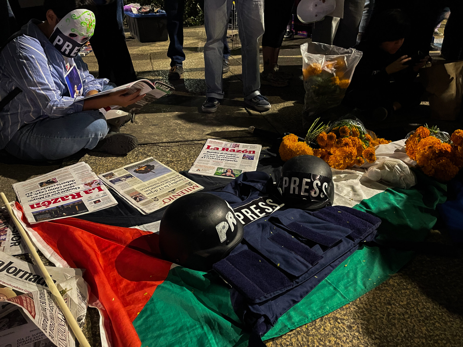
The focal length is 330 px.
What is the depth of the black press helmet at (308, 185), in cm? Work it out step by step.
Edge pixels: (277, 185), (333, 185)
True size: about 29.3 cm
Size in the image = 333 - 277 = 56 px
Distance from the camera = focal length * true size / size in the image = 330 * 29.3 / 56 = 172.7 cm
